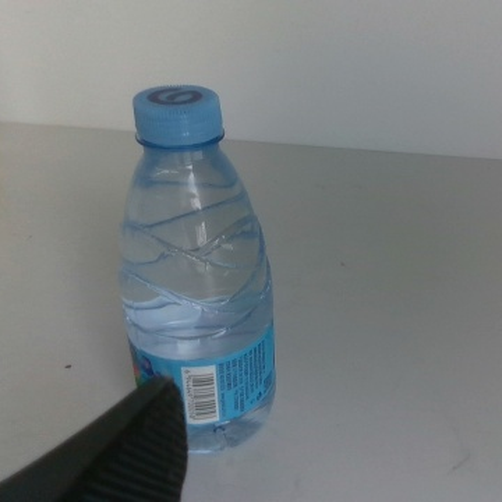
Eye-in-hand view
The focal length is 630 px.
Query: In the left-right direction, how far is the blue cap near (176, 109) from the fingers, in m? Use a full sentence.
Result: Compared with the fingertips, the blue cap near (176, 109) sits off to the side by 0.064 metres to the left.
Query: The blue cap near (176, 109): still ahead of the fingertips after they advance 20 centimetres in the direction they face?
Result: no
